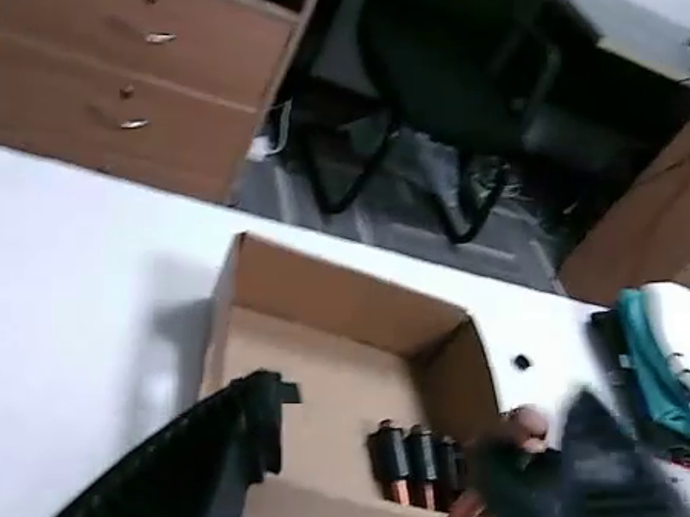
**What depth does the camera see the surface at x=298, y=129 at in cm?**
290.3 centimeters

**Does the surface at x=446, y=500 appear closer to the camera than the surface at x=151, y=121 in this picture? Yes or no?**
Yes

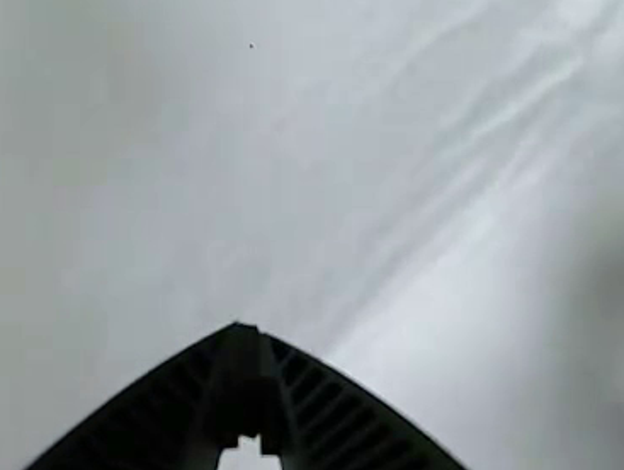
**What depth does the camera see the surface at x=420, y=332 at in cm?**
23.8 centimeters

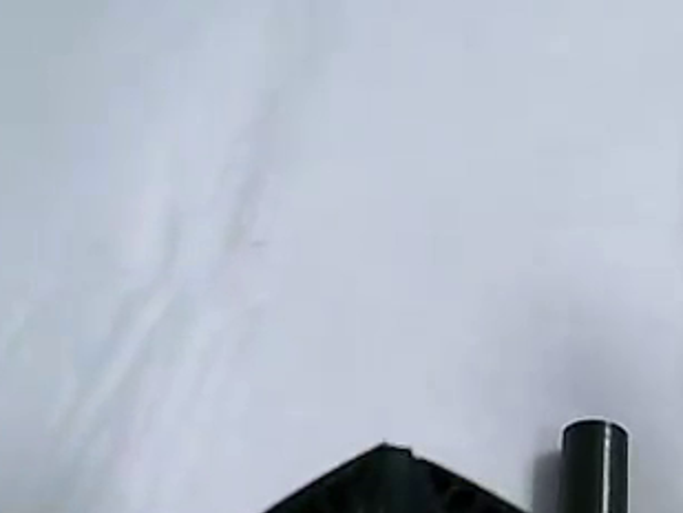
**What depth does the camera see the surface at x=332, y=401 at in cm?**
28.8 centimeters

